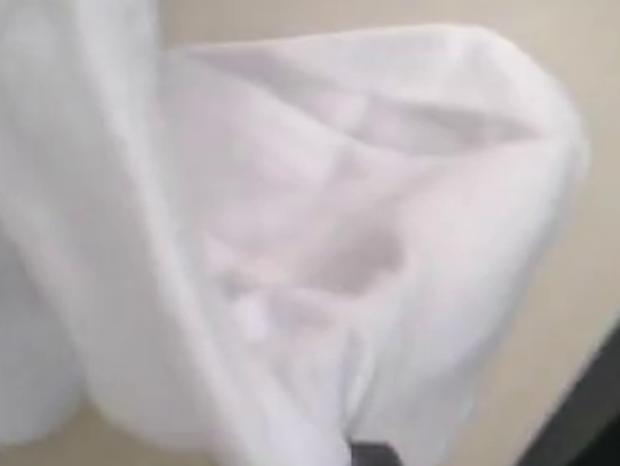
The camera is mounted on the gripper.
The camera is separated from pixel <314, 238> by 23 cm.
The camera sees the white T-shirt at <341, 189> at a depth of 24 cm.
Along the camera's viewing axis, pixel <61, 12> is 22 cm out.
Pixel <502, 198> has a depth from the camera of 23 cm.
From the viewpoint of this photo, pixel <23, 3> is 22 cm away.
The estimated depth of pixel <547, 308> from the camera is 26 cm.
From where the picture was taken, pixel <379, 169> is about 24 cm away.
